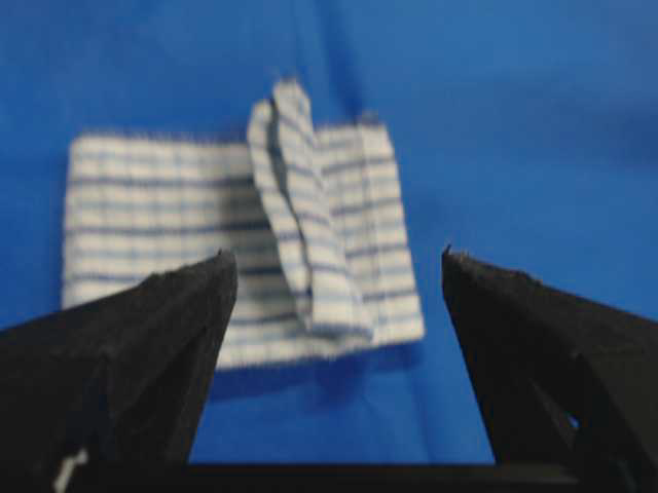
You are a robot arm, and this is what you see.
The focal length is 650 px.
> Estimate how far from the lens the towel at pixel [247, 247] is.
349 millimeters
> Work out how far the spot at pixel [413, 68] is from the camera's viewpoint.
409 millimeters
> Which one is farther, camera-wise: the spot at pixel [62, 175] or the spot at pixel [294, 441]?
the spot at pixel [62, 175]
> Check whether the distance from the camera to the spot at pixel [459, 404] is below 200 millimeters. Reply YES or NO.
NO
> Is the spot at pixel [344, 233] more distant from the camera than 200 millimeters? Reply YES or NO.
YES
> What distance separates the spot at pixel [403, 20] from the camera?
427 millimeters
